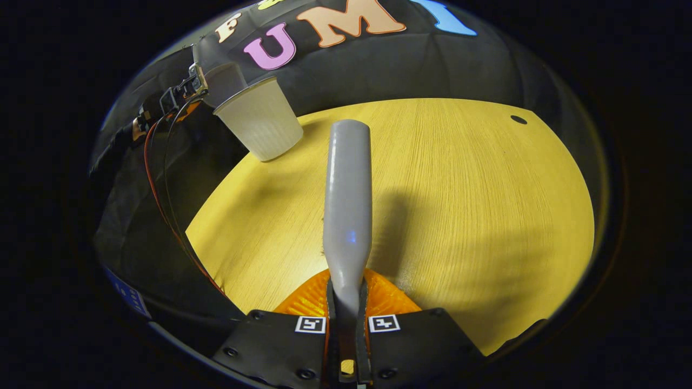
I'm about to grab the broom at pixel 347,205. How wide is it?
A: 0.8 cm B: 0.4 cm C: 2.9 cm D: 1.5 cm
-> C
